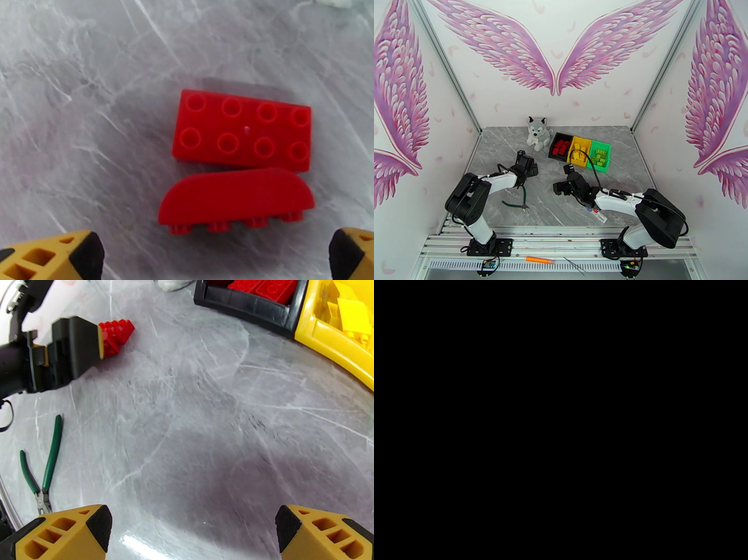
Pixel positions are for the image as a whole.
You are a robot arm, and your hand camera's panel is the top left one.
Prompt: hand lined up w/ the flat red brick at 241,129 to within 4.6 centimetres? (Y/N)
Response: Y

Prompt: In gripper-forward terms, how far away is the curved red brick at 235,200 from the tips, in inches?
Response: Around 0.6 inches to go.

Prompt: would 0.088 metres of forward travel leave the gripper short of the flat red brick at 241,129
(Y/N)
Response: N

